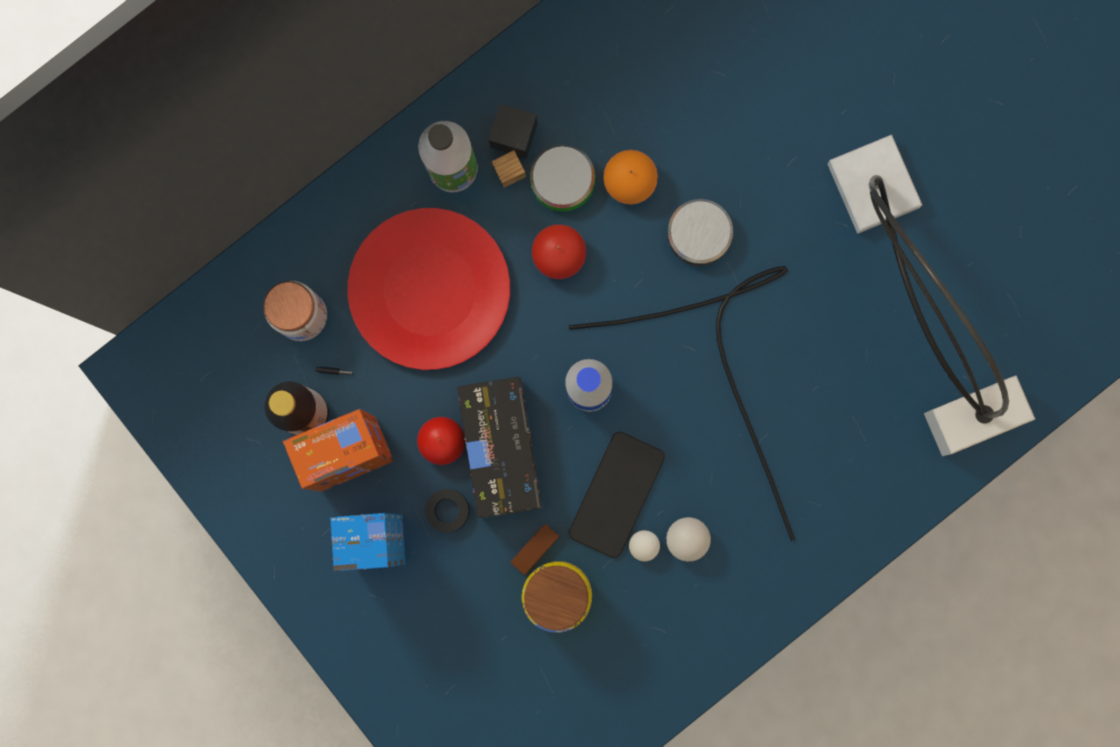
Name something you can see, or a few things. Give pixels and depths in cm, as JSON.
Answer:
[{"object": "cube", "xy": [508, 169], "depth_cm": 250.5}, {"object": "block", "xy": [535, 548], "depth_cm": 247.7}]

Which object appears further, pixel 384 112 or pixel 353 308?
pixel 384 112

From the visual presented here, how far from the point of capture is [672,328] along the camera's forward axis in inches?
99.04

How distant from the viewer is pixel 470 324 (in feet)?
8.248

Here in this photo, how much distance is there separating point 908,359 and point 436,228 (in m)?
0.646

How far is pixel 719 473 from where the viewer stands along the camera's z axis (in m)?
2.498

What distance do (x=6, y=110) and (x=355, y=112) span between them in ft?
3.123

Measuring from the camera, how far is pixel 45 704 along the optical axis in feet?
10.480

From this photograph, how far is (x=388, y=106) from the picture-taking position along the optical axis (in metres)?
3.032

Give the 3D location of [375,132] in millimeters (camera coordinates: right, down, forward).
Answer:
(-246, -322, 2546)

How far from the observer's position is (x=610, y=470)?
2.493 metres

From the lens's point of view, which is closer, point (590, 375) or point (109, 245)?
point (590, 375)

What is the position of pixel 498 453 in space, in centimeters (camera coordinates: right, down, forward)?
(-7.9, 10.2, 243.5)

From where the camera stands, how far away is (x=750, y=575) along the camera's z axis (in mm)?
2486

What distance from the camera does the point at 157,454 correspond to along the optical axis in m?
2.516

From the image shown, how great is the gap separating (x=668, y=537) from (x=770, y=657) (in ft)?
0.683

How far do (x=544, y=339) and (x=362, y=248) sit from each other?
268mm
